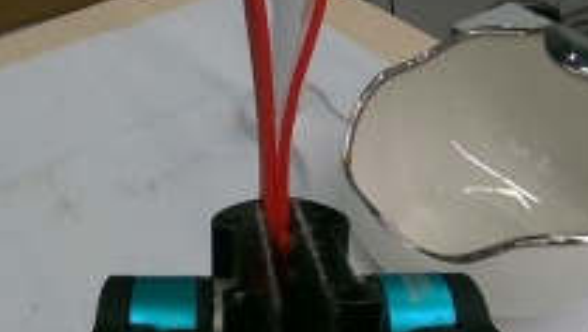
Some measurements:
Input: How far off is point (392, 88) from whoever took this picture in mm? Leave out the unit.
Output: 311
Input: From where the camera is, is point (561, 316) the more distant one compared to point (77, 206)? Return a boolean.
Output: False
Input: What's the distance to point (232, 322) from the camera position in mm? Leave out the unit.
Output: 79
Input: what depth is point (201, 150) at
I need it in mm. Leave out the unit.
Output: 400
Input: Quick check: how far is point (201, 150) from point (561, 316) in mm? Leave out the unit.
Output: 226
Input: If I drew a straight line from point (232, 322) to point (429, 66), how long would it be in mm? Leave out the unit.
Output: 259
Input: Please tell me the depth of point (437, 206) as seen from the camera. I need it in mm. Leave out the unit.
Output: 335
